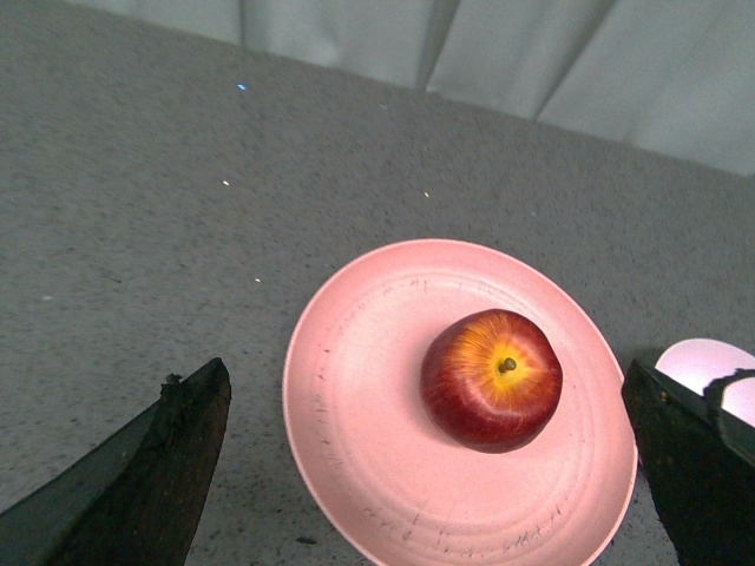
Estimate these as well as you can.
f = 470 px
I'd like to know the width of the apple.
~7.3 centimetres
Need the farther of the apple and the bowl from the camera.
the bowl
What is the depth value of the plate?
~30.1 centimetres
Calculate the distance from the bowl at (704,360) to the plate at (355,390).
~25.1 centimetres
